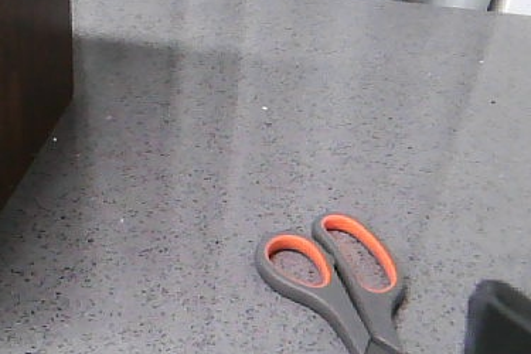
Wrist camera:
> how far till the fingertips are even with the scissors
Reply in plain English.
The forward offset of the scissors from the gripper's fingertips along the gripper's axis is 20.5 centimetres.
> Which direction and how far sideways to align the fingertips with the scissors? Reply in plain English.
The sideways correction needed to align the end effector with the scissors is 7.4 centimetres right.
